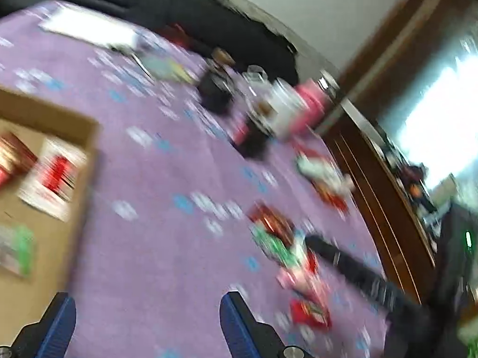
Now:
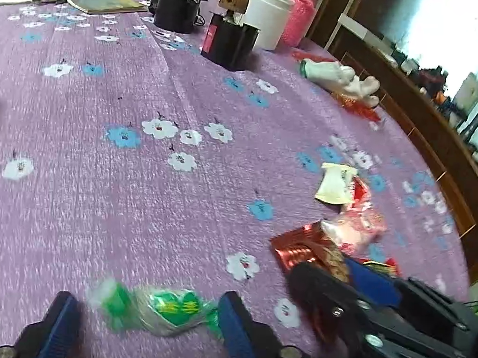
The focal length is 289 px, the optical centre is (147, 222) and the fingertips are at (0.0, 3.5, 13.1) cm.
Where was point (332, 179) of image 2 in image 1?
[298, 254]
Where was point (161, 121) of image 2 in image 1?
[204, 196]
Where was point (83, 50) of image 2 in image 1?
[154, 121]
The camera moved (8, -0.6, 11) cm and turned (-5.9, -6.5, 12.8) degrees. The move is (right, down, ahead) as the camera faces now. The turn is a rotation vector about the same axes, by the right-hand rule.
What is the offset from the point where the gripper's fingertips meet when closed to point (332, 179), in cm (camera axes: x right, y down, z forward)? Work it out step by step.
Same point in image 1: (298, 254)
Lens distortion: too large to triangulate
Depth ≈ 19.4 cm
Right of the camera ≈ 14.8 cm
Down from the camera ≈ -3.5 cm
Offset = (right, down, depth) − fingertips = (14.8, -3.5, 19.4) − (0.0, 3.5, 13.1) = (14.8, -7.0, 6.3) cm
Is that point where the fingertips would close? no
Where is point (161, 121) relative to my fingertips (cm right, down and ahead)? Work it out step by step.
Same point in image 1: (204, 196)
Lens distortion: small
With the camera's turn undone = (204, 196) rotated by (5.9, 6.5, -12.8) degrees = (229, 148)
Disparity in x = 229 − 161 = 68 px
Pixels from centre = 229 − 147 = 82 px
Depth = (focal length × move right − pixels from centre × move ahead) / disparity = (289 × 8 − 82 × 11) / 68 = (2312 − 902) / 68 = 1410 / 68 = 20.7 cm
Right of the camera ≈ 1.1 cm
Down from the camera ≈ -7.6 cm
Offset = (right, down, depth) − fingertips = (1.1, -7.6, 20.7) − (0.0, 3.5, 13.1) = (1.1, -11.1, 7.6) cm
Is that point where the fingertips would close? no
